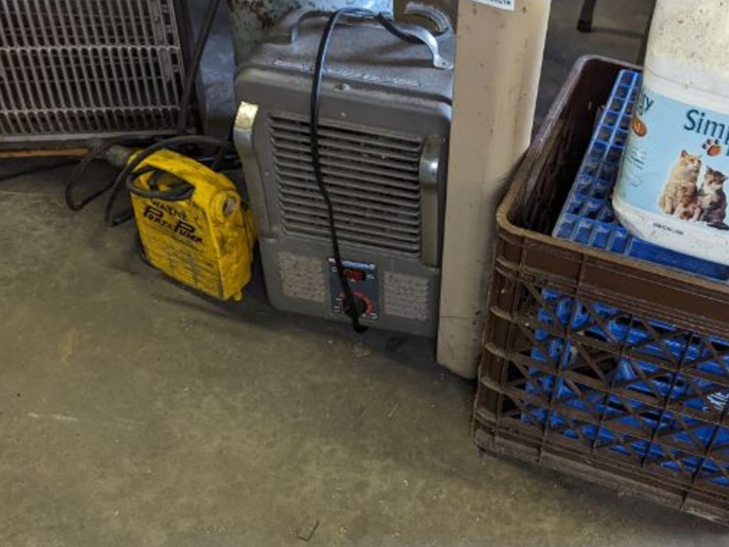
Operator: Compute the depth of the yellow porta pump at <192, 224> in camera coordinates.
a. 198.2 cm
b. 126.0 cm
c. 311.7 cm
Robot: b
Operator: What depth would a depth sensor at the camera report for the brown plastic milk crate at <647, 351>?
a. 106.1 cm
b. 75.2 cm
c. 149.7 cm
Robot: a
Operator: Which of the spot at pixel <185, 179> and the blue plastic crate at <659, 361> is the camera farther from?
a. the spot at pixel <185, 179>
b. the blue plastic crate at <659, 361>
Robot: a
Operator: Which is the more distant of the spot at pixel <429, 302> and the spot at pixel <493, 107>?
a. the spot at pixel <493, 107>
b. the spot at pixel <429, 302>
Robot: b
